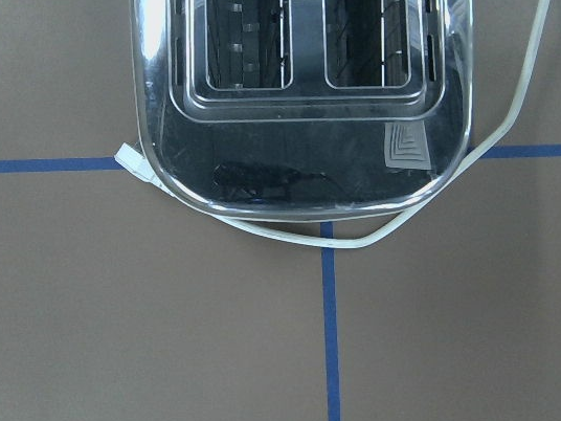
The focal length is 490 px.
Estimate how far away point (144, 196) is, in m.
0.402
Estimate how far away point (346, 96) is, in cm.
22.0
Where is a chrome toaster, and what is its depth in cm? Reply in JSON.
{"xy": [306, 66], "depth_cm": 21.9}
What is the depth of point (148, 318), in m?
0.397
